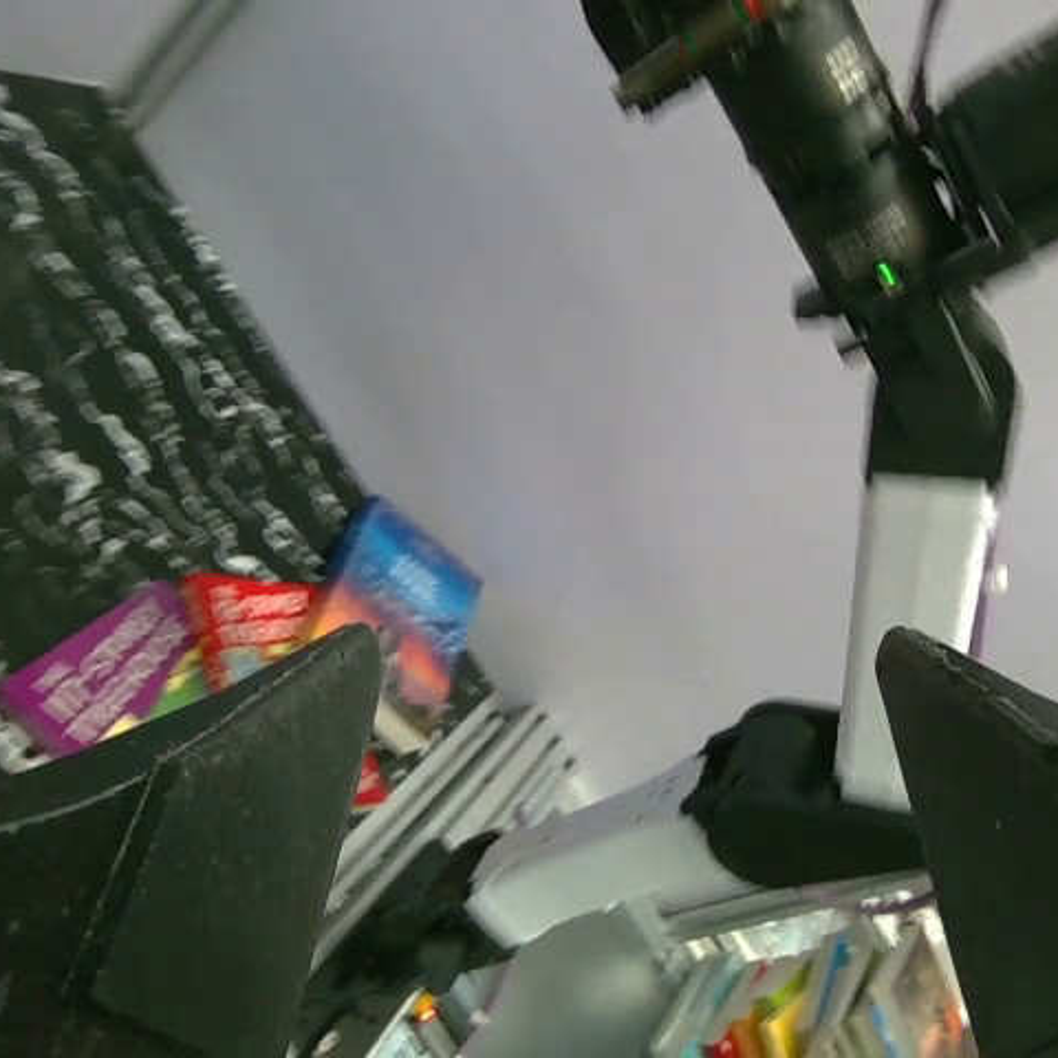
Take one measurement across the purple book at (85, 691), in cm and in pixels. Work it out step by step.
Actual size ≈ 12.4 cm
Edges: (26, 730), (189, 624)
Apparent size = sqrt((189 - 26)^2 + (730 - 624)^2) = 194 px
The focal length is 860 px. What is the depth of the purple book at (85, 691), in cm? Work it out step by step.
Depth = focal length * actual size / apparent size = 860 * 12.4 / 194 = 55.0 cm
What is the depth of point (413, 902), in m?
0.65
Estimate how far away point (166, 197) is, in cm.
82.3
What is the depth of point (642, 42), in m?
0.30
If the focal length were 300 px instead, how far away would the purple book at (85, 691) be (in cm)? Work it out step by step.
Depth = focal length * actual size / apparent size = 300 * 12.4 / 194 = 19.2 cm
